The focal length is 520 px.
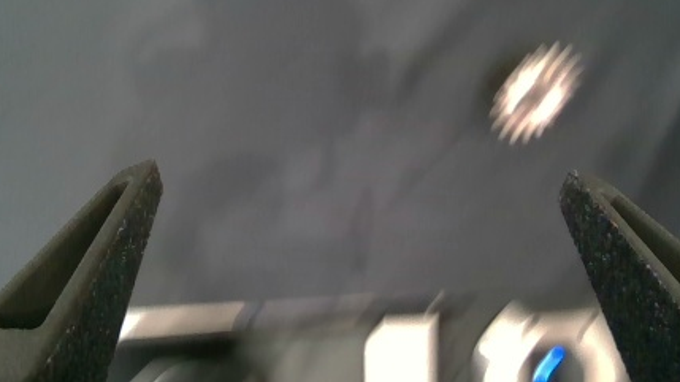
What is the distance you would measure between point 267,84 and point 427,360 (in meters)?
0.293

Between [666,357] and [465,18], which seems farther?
[465,18]

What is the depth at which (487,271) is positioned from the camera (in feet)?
1.225

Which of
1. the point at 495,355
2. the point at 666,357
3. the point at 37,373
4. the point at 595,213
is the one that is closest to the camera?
the point at 37,373

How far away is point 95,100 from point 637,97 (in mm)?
319

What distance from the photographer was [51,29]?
245 mm

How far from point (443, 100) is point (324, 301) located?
0.526ft

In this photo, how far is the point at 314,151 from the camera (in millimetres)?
304

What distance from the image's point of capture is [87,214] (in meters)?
0.099

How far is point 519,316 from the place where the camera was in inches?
18.68

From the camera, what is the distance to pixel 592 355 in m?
0.477

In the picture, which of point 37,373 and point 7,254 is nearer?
point 37,373

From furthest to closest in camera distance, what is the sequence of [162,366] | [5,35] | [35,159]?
[162,366] > [35,159] > [5,35]

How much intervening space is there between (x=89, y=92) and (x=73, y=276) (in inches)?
8.28

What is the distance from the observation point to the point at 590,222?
0.367ft

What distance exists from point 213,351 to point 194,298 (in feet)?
0.283

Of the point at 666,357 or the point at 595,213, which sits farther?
the point at 595,213

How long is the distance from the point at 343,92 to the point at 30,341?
9.33 inches

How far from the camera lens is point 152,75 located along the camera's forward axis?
265 millimetres

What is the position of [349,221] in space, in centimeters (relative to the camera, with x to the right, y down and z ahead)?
(0.6, 2.0, 33.3)

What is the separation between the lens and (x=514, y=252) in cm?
36.9

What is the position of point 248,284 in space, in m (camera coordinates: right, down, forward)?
(-0.062, 0.063, 0.343)

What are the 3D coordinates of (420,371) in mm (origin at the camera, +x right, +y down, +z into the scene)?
(70, 159, 451)
